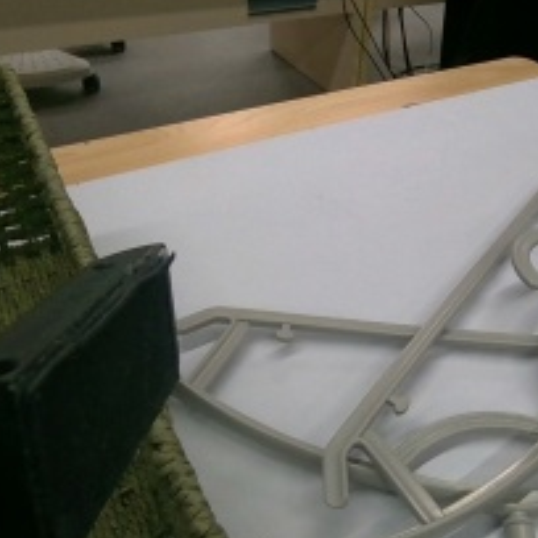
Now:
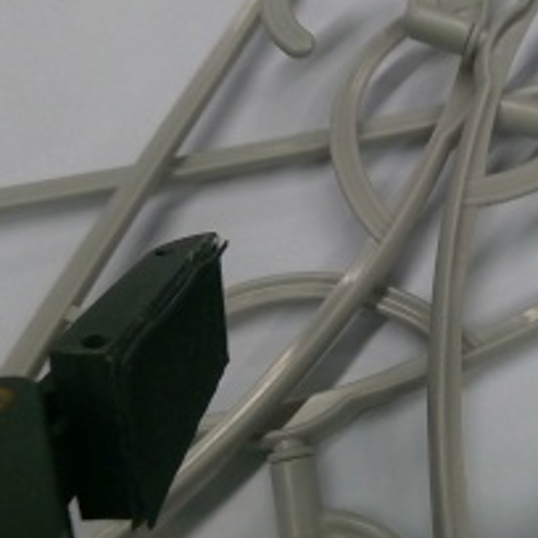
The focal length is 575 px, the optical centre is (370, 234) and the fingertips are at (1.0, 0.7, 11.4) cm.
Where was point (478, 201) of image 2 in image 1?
out of view
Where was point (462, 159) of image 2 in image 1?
out of view
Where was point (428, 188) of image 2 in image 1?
out of view
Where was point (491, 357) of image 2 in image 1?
out of view
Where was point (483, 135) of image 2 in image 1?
out of view
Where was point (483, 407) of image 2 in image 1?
out of view
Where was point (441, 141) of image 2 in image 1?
out of view
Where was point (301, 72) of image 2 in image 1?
[515, 299]
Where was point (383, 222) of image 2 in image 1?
out of view
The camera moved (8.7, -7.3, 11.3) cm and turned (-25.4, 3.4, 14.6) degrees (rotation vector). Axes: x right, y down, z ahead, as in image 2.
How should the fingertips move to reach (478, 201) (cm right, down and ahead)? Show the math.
Same point in image 1: out of view, so can't triangulate
Estimated depth ≈ 18.6 cm
Right of the camera = (x - centre x) · depth / focal length = (478 - 370) · 18.6 / 575 = 3.5 cm
Down from the camera = (y - centre y) · depth / focal length = (201 - 234) · 18.6 / 575 = -1.1 cm
From the fingertips = (right, down, depth) - fingertips = (3.5, -1.1, 18.6) - (1.0, 0.7, 11.4) = (2.5, -1.8, 7.2) cm
Between the fingers? no
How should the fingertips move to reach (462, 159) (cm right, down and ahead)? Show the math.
Same point in image 1: out of view, so can't triangulate
Estimated depth ≈ 19.0 cm
Right of the camera = (x - centre x) · depth / focal length = (462 - 370) · 19.0 / 575 = 3.0 cm
Down from the camera = (y - centre y) · depth / focal length = (159 - 234) · 19.0 / 575 = -2.5 cm
From the fingertips = (right, down, depth) - fingertips = (3.0, -2.5, 19.0) - (1.0, 0.7, 11.4) = (2.0, -3.2, 7.6) cm
Between the fingers? no
